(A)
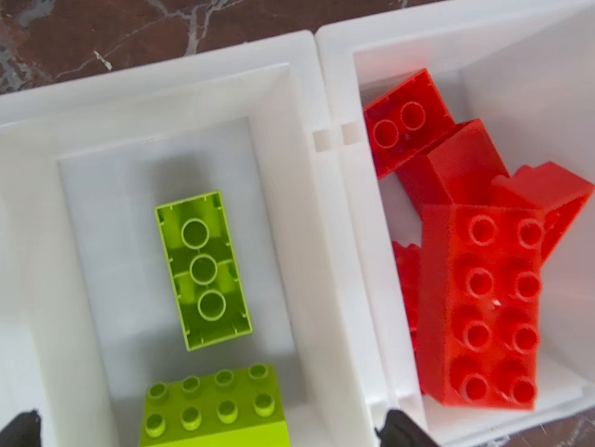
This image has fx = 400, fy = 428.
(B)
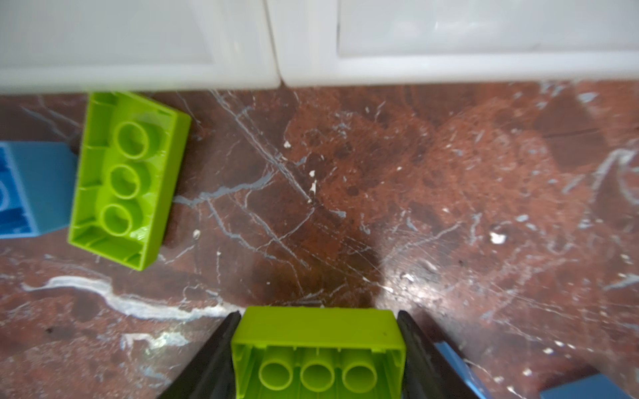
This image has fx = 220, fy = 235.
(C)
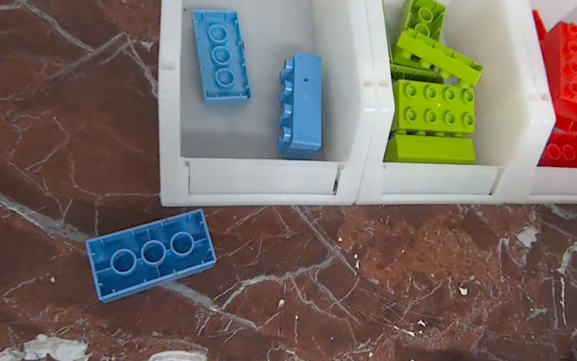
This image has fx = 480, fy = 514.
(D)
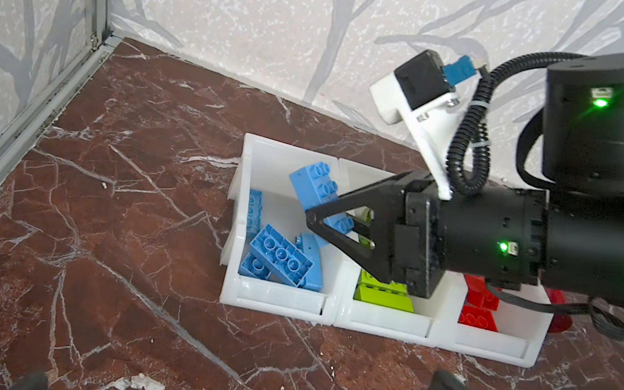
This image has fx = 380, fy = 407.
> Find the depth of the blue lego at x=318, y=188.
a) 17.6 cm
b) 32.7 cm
b) 32.7 cm
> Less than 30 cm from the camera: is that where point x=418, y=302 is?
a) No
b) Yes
a) No
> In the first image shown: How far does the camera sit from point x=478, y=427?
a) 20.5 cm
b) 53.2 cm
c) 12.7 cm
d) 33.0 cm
a) 20.5 cm
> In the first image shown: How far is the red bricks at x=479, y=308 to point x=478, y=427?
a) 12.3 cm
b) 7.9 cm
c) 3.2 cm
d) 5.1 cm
b) 7.9 cm
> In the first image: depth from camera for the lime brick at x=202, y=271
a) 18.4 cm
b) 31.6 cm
a) 18.4 cm
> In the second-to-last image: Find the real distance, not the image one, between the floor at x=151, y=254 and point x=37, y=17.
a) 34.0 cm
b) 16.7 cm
b) 16.7 cm
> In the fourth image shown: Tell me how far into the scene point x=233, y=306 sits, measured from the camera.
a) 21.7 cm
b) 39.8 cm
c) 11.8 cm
b) 39.8 cm
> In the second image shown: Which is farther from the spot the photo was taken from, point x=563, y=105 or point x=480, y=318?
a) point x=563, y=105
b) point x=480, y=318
b) point x=480, y=318
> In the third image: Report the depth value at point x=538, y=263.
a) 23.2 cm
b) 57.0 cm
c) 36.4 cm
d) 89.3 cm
c) 36.4 cm
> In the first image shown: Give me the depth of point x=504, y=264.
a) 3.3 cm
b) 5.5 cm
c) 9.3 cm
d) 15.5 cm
d) 15.5 cm
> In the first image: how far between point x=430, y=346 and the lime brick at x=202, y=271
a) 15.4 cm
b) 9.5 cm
b) 9.5 cm
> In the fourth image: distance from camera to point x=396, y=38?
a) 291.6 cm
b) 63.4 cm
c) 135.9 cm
b) 63.4 cm
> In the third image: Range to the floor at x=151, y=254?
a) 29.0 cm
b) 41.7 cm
a) 29.0 cm
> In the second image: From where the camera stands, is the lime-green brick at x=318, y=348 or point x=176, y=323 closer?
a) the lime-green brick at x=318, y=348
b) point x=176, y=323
a) the lime-green brick at x=318, y=348
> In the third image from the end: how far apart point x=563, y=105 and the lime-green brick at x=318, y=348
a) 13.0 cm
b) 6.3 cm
a) 13.0 cm
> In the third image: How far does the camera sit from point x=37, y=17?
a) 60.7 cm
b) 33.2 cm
b) 33.2 cm
